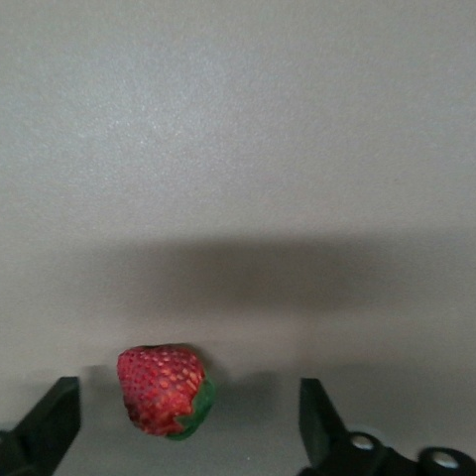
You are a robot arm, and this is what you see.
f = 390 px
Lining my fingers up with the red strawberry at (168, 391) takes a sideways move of 0.6 centimetres to the left.
